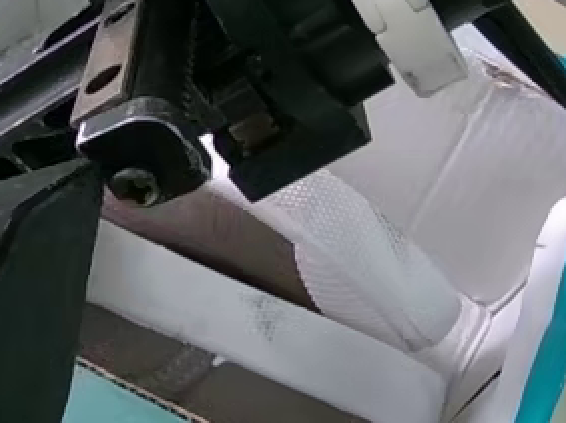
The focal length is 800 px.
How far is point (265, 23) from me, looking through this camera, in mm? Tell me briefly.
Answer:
Maybe 128 millimetres.
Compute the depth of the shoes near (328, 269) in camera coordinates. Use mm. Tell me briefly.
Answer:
Estimated at 231 millimetres.
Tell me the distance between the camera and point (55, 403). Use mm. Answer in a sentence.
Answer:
It's 85 millimetres away.
